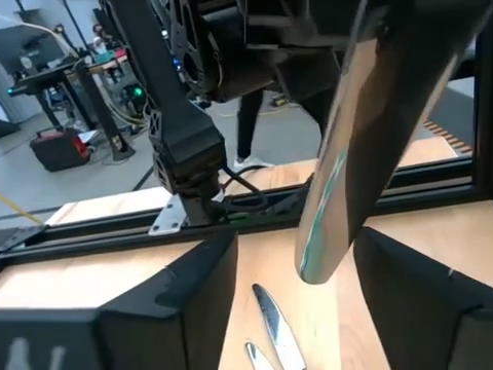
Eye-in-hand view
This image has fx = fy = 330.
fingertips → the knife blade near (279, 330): 9 in
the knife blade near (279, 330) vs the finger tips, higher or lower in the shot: lower
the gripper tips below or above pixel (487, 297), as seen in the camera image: above
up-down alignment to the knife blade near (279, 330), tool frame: 7 in down
